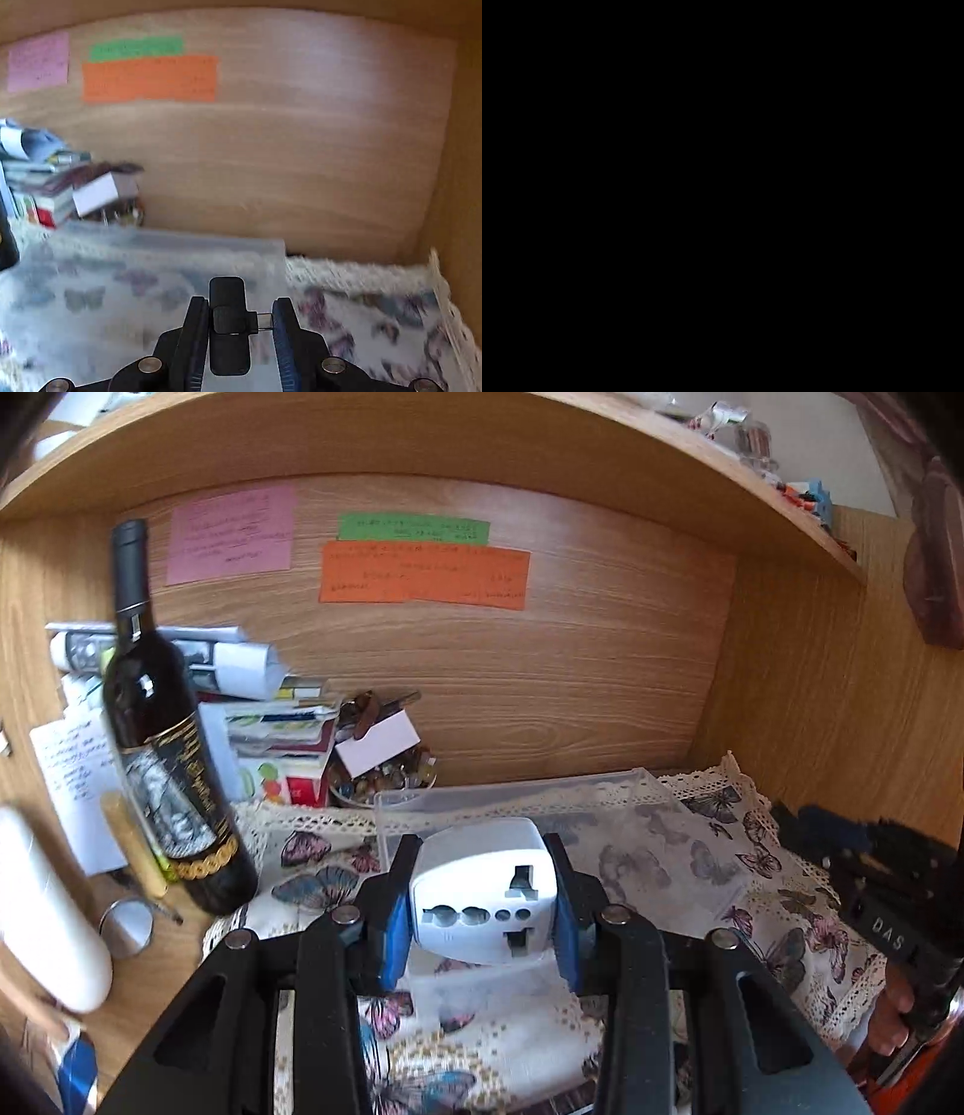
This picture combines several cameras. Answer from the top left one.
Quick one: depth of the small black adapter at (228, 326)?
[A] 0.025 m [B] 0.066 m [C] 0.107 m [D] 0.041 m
C
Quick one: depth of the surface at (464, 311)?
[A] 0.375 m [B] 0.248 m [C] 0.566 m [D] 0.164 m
B
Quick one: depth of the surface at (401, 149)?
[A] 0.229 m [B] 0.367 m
B
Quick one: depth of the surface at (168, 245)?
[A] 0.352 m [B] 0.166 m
A
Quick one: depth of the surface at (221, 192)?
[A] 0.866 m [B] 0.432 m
B
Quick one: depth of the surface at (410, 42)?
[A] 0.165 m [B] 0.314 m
B
